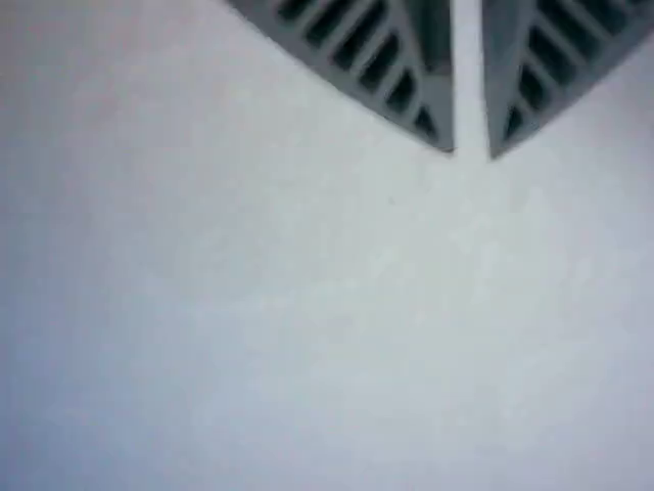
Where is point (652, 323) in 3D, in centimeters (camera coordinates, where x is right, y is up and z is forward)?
(13.7, -3.4, 18.9)

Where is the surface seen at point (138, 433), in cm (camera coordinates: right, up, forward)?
(-5.9, -6.4, 15.5)

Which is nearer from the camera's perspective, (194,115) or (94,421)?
(94,421)

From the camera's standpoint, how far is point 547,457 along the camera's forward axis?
0.16m

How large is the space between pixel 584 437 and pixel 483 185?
0.11m

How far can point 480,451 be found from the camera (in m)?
0.16

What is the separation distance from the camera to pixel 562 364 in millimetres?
178

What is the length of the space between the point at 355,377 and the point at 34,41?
0.22m

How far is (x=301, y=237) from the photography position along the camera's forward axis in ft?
0.63

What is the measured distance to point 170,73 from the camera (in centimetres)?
22.5

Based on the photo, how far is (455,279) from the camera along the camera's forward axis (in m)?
0.19

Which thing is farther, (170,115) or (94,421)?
(170,115)

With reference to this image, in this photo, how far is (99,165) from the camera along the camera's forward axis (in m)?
0.20

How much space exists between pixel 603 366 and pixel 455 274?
0.211 ft

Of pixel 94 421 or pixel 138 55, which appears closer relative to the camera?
pixel 94 421

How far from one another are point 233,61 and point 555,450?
215 mm

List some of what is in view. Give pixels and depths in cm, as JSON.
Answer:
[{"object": "white sheet", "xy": [307, 328], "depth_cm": 17.5}]

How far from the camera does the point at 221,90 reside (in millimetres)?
224
